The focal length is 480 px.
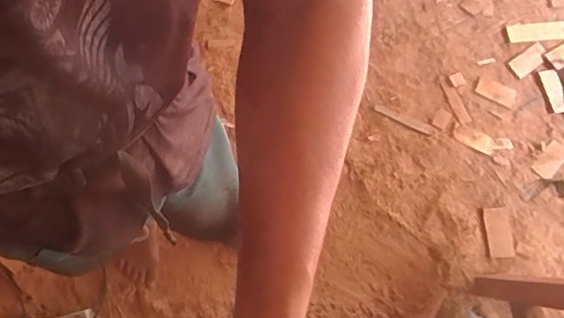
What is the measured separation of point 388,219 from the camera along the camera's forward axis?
4.316ft

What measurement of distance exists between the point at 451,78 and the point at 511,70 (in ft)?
0.517

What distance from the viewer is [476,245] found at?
129.0 centimetres

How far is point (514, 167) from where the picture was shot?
1356mm

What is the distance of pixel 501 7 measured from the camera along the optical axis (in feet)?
4.976

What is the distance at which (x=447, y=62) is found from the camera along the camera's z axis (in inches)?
56.76

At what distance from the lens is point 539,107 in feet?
4.749

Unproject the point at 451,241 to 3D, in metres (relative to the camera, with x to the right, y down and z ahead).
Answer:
(0.400, 0.205, 1.284)

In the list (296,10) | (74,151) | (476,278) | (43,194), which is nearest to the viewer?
(74,151)

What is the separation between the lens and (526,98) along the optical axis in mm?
1457

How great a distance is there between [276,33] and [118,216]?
202 millimetres

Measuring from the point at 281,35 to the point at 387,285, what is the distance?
3.506 feet

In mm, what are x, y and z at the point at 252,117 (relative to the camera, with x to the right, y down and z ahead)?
(-22, -28, 328)

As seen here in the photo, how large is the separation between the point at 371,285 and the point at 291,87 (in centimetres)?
105.9

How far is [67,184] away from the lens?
33.7cm

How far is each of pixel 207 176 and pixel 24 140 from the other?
369mm

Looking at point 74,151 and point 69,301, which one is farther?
point 69,301

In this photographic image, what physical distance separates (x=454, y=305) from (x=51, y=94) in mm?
1179

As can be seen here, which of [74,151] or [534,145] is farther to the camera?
[534,145]

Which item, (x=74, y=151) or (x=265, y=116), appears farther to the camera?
(x=265, y=116)

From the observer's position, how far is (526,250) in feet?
4.213

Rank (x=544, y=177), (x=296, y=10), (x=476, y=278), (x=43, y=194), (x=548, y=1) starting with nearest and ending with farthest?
(x=296, y=10)
(x=43, y=194)
(x=476, y=278)
(x=544, y=177)
(x=548, y=1)

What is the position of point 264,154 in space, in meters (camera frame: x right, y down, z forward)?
(-0.013, -0.002, 0.313)
